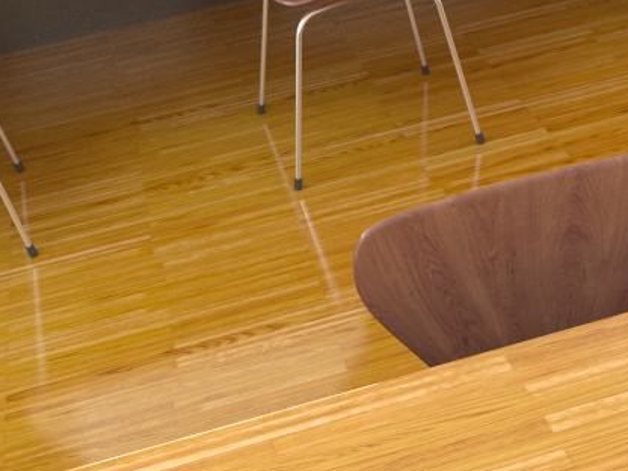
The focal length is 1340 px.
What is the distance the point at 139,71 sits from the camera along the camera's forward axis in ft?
11.1

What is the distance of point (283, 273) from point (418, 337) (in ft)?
3.56

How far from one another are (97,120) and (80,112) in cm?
7

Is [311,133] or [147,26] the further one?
[147,26]

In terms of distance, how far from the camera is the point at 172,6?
11.9ft

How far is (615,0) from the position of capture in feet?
11.1

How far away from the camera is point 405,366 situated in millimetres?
2314

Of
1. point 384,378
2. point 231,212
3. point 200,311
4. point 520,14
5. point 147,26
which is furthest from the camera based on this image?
point 147,26

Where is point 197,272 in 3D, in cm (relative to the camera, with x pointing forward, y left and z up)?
(262, 23, -7)

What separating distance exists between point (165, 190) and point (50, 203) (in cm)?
25

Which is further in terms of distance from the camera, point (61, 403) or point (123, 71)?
point (123, 71)

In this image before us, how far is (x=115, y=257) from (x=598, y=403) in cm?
156

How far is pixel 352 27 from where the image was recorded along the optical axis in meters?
3.43

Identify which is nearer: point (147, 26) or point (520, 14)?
point (520, 14)

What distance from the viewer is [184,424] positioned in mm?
2265

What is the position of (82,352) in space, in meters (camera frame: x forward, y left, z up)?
(2.46, 0.42, -0.21)

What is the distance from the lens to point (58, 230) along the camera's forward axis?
2.81m

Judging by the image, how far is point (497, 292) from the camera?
1523 millimetres

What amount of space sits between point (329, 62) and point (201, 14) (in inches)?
20.2

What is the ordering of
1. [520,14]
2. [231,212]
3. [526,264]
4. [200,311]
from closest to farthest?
[526,264], [200,311], [231,212], [520,14]

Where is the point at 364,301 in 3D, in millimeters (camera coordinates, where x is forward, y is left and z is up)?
(1469, -55, -71)

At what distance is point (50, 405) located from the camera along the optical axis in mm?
2352

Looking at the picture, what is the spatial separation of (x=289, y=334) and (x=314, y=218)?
0.37 m
